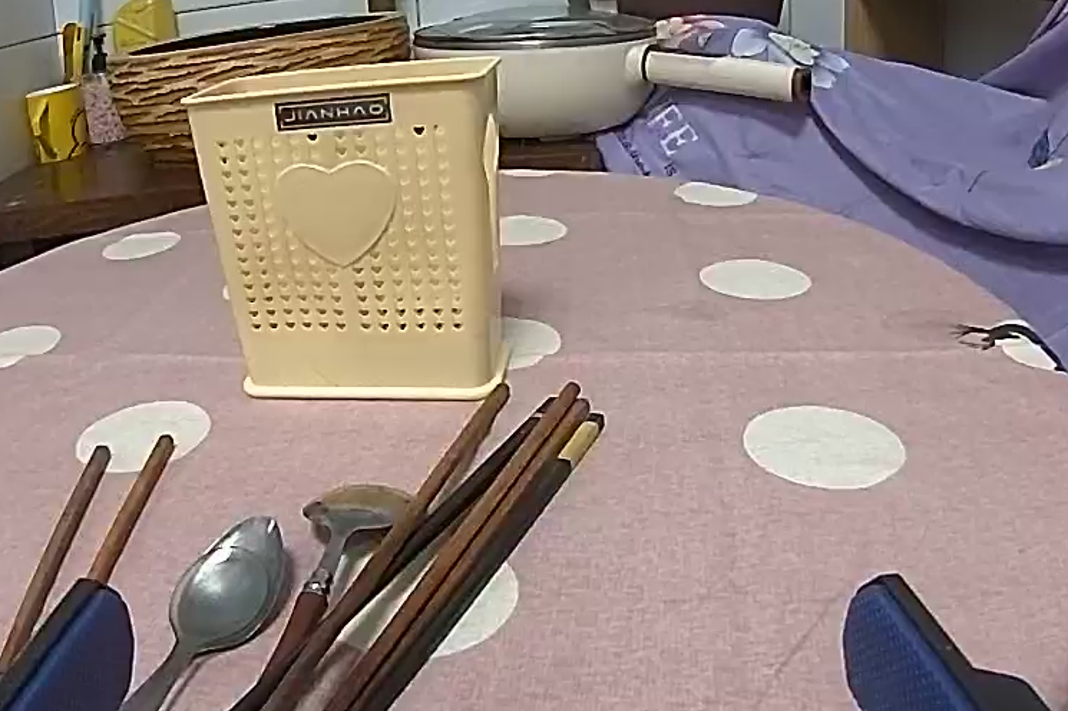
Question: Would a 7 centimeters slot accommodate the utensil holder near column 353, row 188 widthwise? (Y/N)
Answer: N

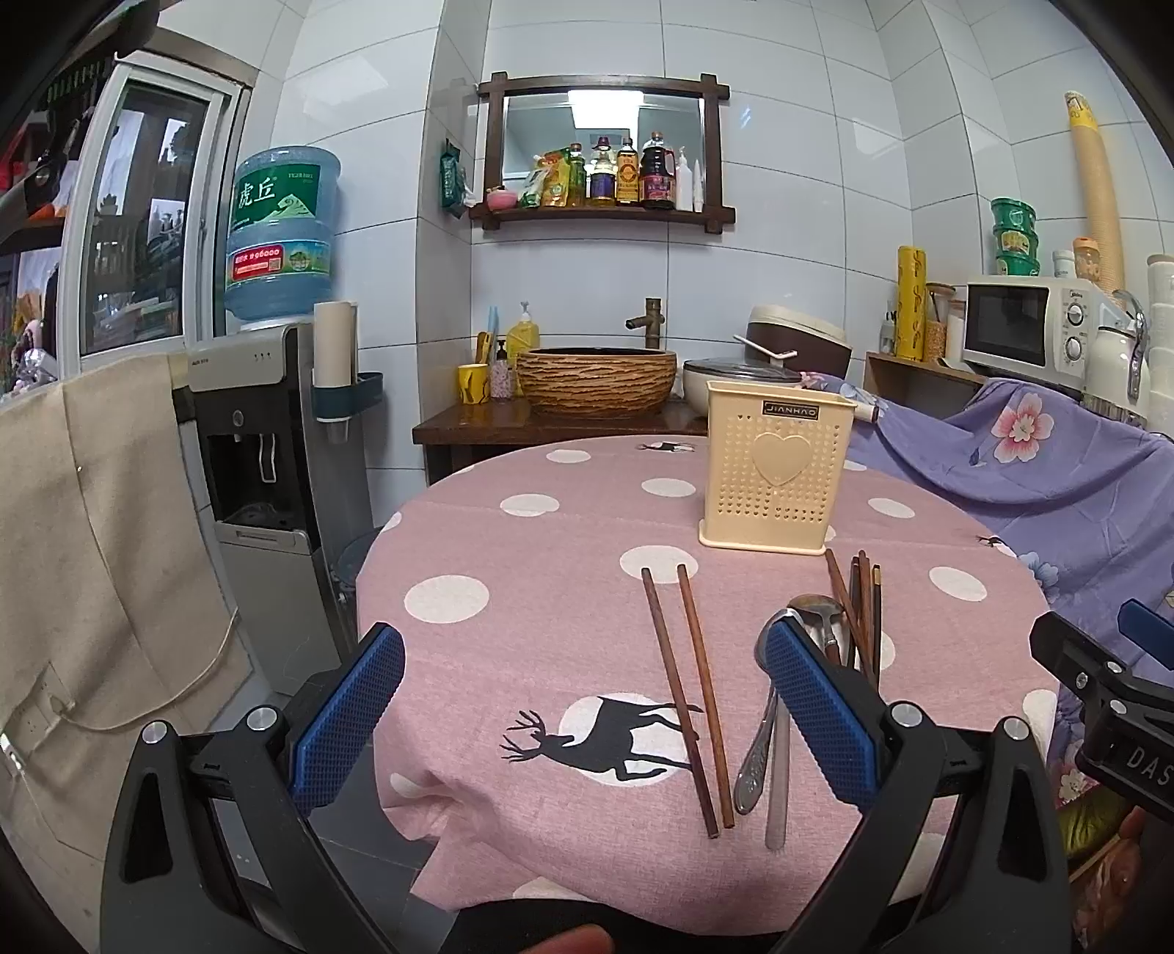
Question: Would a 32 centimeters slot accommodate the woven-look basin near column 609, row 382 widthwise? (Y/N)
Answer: Y

